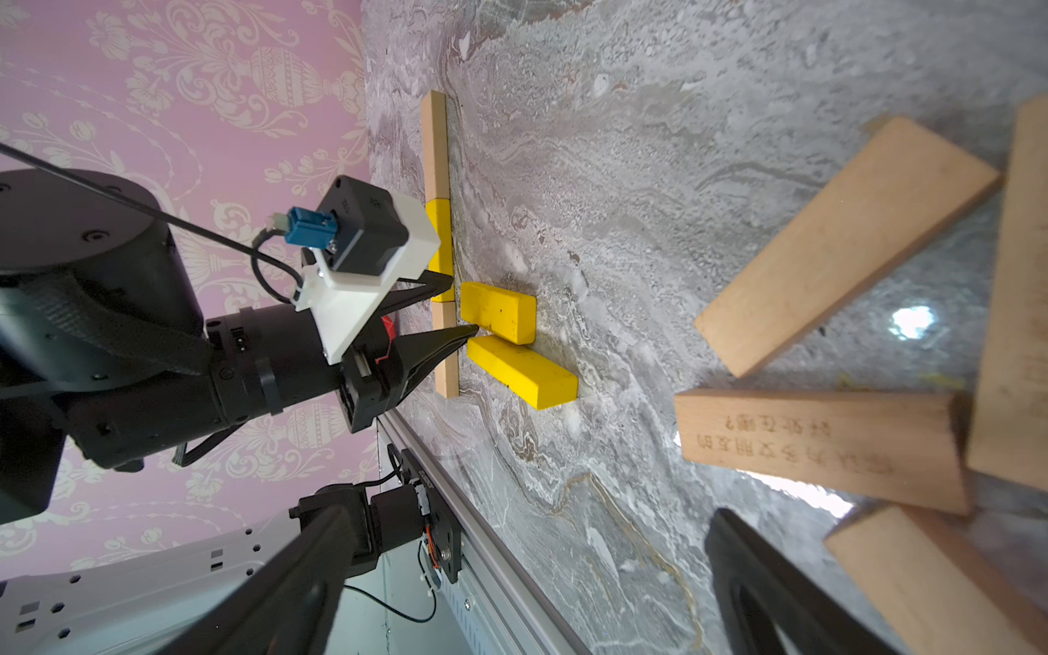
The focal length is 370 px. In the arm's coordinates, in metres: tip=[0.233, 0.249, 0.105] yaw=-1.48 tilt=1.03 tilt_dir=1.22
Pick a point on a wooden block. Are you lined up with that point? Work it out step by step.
Wooden block: pixel (911, 183)
Where the gripper would land if lowered vertically: (704, 455)
Offset right in the picture ≈ 0.051 m
Offset up in the picture ≈ 0.082 m
Picture right, in the arm's axes = (cos(yaw), sin(yaw)) = (cos(-1.48), sin(-1.48)) = (0.091, -0.996)
Picture up, in the arm's axes = (-sin(yaw), cos(yaw)) = (0.996, 0.091)
Move = offset right × picture right + offset up × picture up = 0.051 × (0.091, -0.996) + 0.082 × (0.996, 0.091) = (0.086, -0.043) m
Goal = tip + move = (0.233, 0.249) + (0.086, -0.043) = (0.319, 0.206) m
Distance to move = √(0.086² + (-0.043)²) = 0.096 m
Lined up (within 0.02 m)? 0.096 ≥ 0.02, so no
